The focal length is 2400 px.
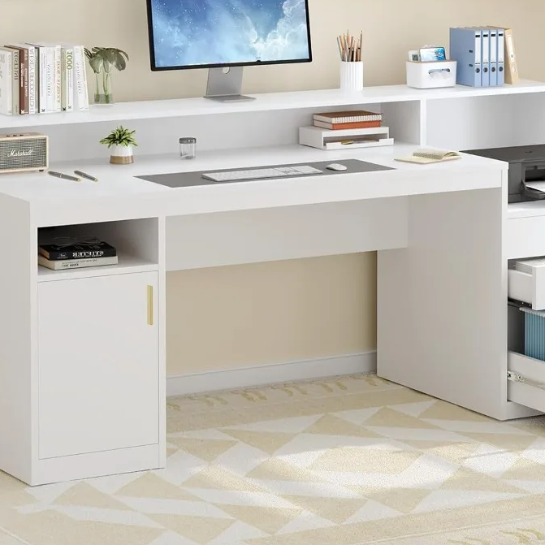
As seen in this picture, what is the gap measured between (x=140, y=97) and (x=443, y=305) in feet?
3.57

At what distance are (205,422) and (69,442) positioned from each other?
2.96 feet

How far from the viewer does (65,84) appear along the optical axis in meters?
6.47

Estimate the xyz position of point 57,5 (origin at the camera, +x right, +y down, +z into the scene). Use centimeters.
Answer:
(-61, -75, 674)

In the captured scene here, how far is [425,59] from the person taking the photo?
7292 mm

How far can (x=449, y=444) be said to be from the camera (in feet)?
21.2

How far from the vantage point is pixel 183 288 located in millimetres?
7212

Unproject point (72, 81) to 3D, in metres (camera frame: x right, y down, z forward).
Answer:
(-0.54, -0.52, 6.48)

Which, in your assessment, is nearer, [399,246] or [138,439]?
[138,439]

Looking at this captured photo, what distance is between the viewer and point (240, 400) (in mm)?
7165

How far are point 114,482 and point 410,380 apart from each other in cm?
165

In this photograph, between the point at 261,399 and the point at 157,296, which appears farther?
the point at 261,399

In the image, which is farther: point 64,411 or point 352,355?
point 352,355

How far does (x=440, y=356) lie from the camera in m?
7.17

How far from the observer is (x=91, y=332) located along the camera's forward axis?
19.4ft

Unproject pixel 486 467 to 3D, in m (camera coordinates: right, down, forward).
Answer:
(0.55, 0.50, 6.16)

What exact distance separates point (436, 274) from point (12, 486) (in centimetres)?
177

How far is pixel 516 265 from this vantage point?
265 inches

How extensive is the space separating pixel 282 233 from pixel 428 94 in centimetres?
60

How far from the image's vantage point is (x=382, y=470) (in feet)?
20.1

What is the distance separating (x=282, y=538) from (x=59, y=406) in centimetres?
80
